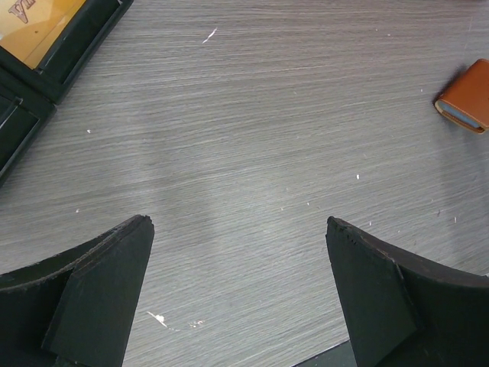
fingertip plane to the orange-gold card ... 0.193 m
the orange-gold card lateral offset ... left 0.180 m
